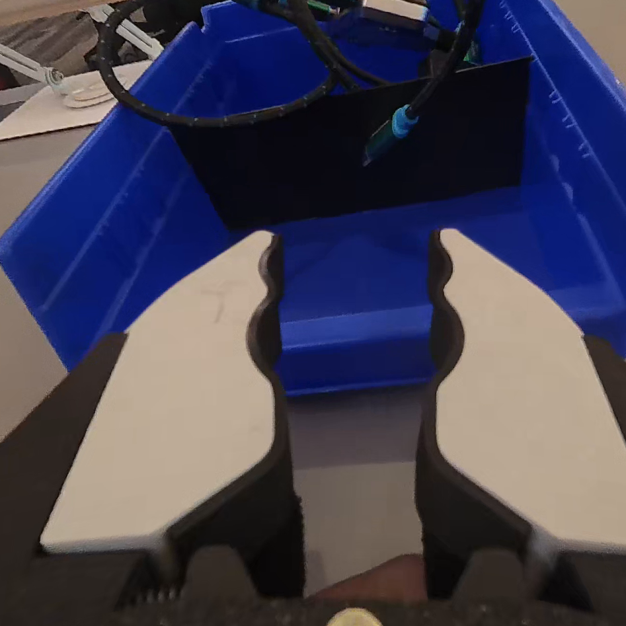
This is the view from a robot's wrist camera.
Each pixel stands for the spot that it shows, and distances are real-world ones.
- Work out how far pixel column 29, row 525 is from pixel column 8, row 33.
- 559.2 centimetres
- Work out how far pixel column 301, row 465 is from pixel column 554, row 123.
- 18.2 centimetres
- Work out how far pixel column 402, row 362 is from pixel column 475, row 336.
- 10.6 centimetres
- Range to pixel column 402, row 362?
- 19.5 centimetres
